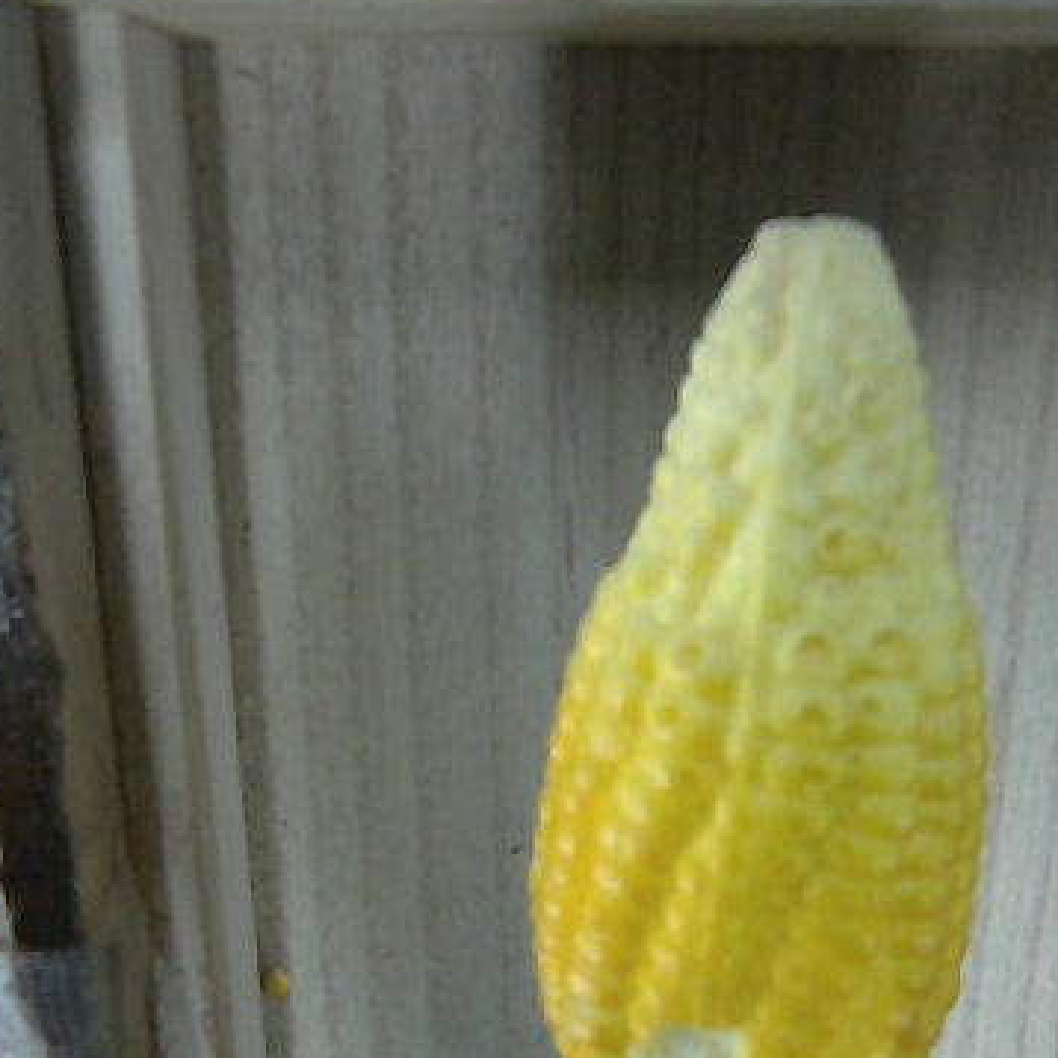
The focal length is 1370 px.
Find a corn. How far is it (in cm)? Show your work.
Position in the image: (766, 772)
Edge pixels: (550, 755), (980, 817)
Size in pixels = √((980 - 550)² + (817 - 755)²) = 434 px
Physical size ≈ 4.0 cm
Distance from the camera = focal length × physical size / size in pixels = 1370 × 4.0 / 434 = 12.6 cm
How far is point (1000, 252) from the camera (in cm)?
21.3
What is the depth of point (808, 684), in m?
0.117
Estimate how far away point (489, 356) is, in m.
0.213
